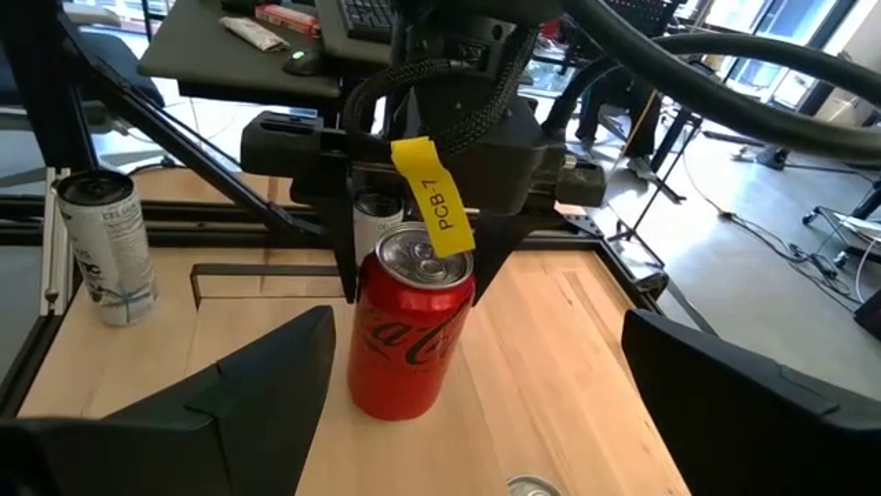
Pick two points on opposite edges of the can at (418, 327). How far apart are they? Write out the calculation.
Actual size: about 6.1 cm
Edges: (357, 305), (457, 341)
Size in pixels = sqrt((457 - 357)^2 + (341 - 305)^2) = 106 px
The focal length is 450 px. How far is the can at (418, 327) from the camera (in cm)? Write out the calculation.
Depth = focal length * actual size / size in pixels = 450 * 6.1 / 106 = 25.9 cm
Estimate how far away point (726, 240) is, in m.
2.888
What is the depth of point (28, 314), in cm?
44.6
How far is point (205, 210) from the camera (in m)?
0.606
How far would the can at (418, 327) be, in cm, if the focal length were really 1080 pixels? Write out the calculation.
Depth = focal length * actual size / size in pixels = 1080 * 6.1 / 106 = 62.2 cm
